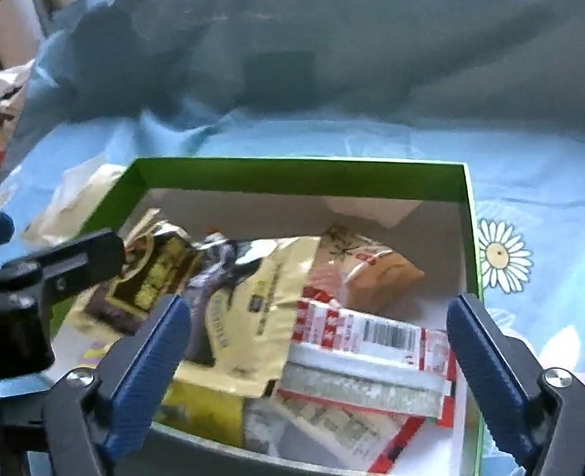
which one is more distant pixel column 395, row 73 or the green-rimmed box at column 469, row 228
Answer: Pixel column 395, row 73.
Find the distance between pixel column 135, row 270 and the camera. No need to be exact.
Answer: 199 mm.
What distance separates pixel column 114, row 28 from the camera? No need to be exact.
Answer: 530 mm.
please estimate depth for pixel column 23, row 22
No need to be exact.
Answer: 809 mm.
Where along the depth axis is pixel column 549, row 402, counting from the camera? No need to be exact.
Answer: 66 mm.
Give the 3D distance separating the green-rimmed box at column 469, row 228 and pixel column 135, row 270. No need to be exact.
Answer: 190 mm.
